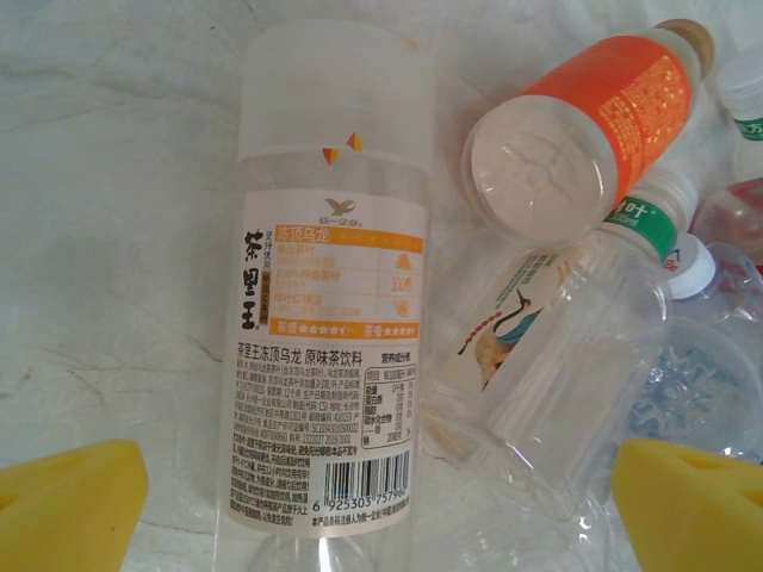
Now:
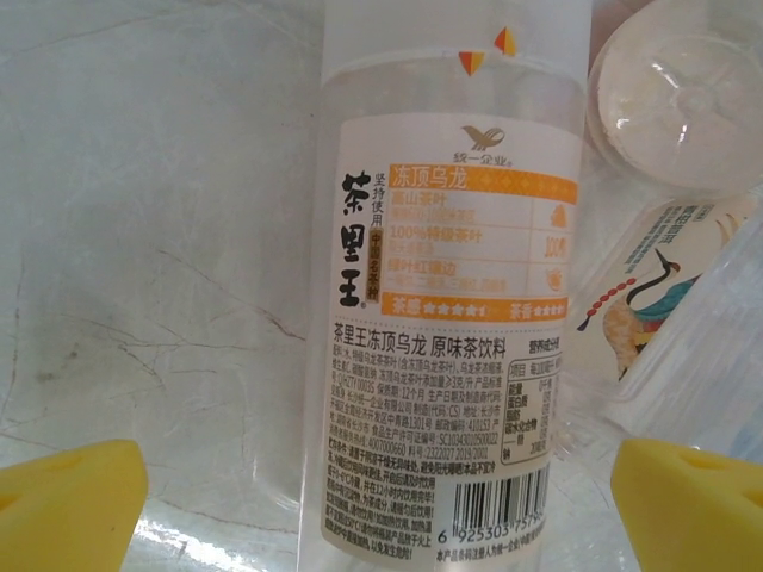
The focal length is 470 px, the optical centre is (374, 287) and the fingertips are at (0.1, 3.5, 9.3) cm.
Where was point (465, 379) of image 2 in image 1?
[331, 382]
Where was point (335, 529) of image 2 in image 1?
[237, 507]
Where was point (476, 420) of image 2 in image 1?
[340, 413]
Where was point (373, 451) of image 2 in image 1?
[264, 439]
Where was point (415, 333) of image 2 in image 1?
[293, 347]
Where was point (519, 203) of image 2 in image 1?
[368, 252]
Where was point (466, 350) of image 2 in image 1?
[331, 360]
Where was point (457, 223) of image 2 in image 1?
[322, 267]
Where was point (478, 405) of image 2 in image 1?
[341, 401]
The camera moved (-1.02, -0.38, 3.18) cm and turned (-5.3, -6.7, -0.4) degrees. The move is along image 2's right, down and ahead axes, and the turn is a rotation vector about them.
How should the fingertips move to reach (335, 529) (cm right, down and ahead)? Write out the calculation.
Match in image 1: (237, 507)
Lens distortion: small
With the camera's turn undone = (237, 507) rotated by (5.3, 6.7, 0.4) degrees = (298, 450)
Parallax in y = 450 - 529 = -79 px
Pixels from centre = 450 - 287 = 163 px
Depth = (focal length * move down - pixels from centre * move ahead) / parallax = (470 * (-0.38) - 163 * 3.18) / (-79) = (-178.6 - 518.34) / (-79) = -696.94 / (-79) = 8.8 cm
Right of the camera = (x - centre x) * depth / focal length = (335 - 374) * 8.8 / 470 = -0.7 cm
Down from the camera = (y - centre y) * depth / focal length = (529 - 287) * 8.8 / 470 = 4.5 cm
From the fingertips = (right, down, depth) - fingertips = (-0.7, 4.5, 8.8) - (0.1, 3.5, 9.3) = (-0.8, 1.0, -0.5) cm
Would closing now pinch that exact spot? yes
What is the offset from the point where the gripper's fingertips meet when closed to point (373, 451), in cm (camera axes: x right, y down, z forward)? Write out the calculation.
Match in image 1: (264, 439)
Lens distortion: small
With the camera's turn undone = (264, 439) rotated by (5.3, 6.7, 0.4) degrees = (322, 389)
Parallax in y = 389 - 451 = -62 px
Pixels from centre = 389 - 287 = 102 px
Depth = (focal length * move down - pixels from centre * move ahead) / parallax = (470 * (-0.38) - 102 * 3.18) / (-62) = (-178.6 - 324.36) / (-62) = -502.96 / (-62) = 8.1 cm
Right of the camera = (x - centre x) * depth / focal length = (373 - 374) * 8.1 / 470 = 0.0 cm
Down from the camera = (y - centre y) * depth / focal length = (451 - 287) * 8.1 / 470 = 2.8 cm
From the fingertips = (right, down, depth) - fingertips = (0.0, 2.8, 8.1) - (0.1, 3.5, 9.3) = (-0.1, -0.7, -1.2) cm
Would closing now pinch that exact spot? maybe
